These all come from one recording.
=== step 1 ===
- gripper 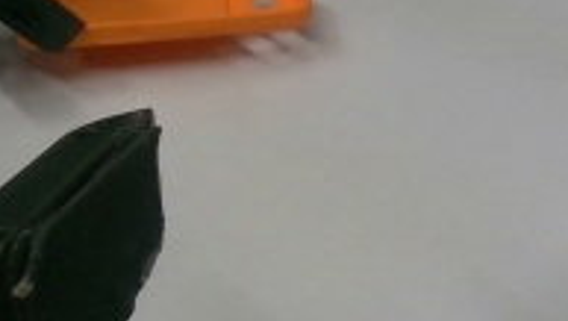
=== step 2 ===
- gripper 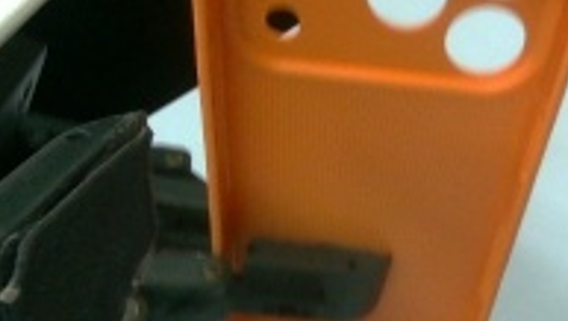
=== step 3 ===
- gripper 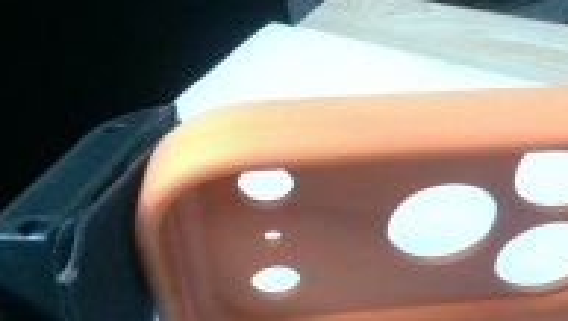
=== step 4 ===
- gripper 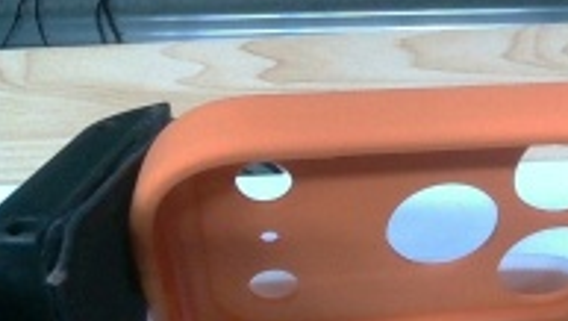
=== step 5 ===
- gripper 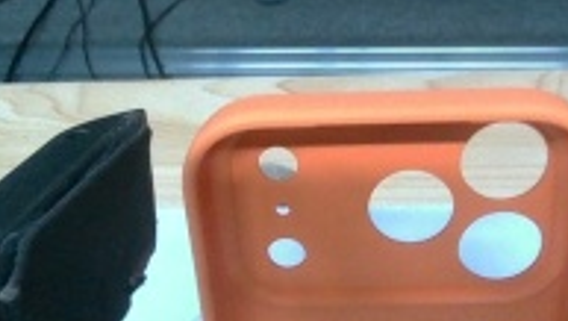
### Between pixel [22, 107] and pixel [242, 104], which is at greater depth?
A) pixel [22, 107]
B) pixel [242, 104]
A

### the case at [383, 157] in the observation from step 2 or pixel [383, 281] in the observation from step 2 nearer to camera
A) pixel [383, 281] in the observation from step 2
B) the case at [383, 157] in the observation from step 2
B

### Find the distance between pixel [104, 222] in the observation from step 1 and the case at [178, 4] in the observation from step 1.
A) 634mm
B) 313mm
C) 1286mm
B

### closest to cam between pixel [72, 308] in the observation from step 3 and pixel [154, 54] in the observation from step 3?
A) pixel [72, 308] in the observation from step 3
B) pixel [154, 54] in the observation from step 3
A

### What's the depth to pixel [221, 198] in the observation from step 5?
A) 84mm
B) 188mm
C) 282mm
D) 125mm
D

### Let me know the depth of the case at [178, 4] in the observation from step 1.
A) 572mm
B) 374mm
B

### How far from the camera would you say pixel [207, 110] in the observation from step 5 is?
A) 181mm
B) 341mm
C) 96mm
B

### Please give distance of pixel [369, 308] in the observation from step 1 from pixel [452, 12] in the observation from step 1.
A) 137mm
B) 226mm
B

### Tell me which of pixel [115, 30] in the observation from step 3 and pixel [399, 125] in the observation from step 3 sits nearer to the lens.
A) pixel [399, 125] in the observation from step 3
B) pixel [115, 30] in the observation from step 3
A

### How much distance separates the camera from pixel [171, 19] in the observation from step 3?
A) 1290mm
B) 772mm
A

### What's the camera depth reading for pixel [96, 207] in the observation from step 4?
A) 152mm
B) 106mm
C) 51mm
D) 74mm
D

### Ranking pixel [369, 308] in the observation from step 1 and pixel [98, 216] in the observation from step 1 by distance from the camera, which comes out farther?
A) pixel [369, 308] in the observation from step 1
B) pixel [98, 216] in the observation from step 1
A

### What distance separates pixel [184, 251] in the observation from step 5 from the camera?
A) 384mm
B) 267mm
B

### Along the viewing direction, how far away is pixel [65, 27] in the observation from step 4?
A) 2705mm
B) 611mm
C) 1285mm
C

